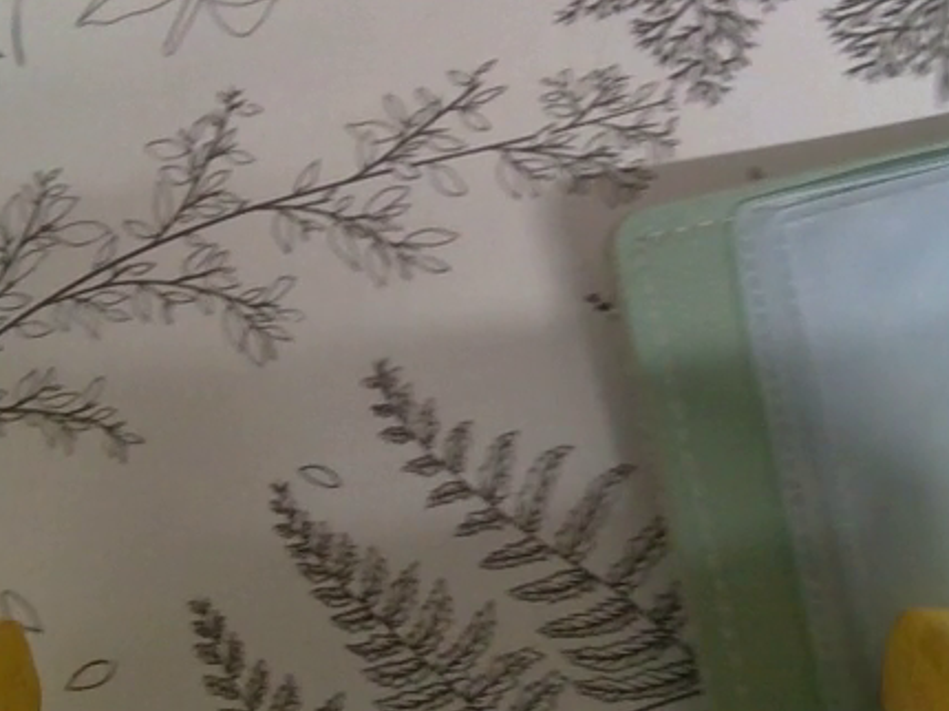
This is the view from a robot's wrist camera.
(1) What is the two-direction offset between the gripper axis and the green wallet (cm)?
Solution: right by 5.0; up by 2.7
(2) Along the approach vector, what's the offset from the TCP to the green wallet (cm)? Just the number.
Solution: 2.1
